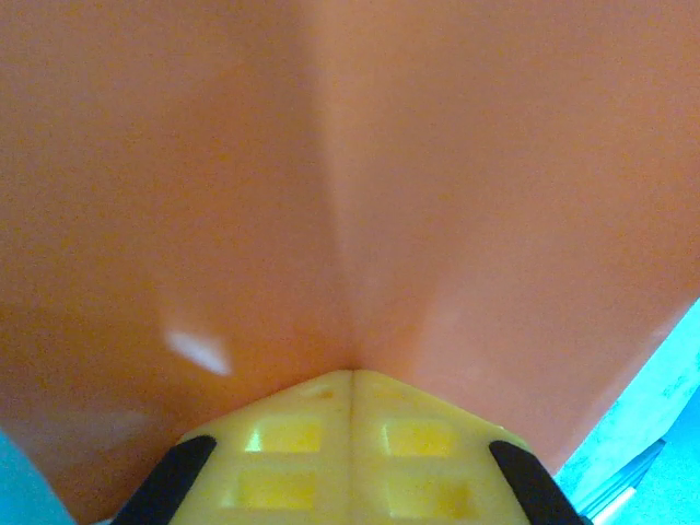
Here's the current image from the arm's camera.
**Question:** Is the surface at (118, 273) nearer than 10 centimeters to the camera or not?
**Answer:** Yep.

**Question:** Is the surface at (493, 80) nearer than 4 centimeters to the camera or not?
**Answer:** Nope.

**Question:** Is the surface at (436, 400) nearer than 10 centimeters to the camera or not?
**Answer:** Yep.

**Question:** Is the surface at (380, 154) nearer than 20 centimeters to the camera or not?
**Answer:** Yep.

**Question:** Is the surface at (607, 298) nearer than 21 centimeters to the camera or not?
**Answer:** Yep.

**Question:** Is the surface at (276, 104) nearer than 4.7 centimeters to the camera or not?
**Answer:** Nope.

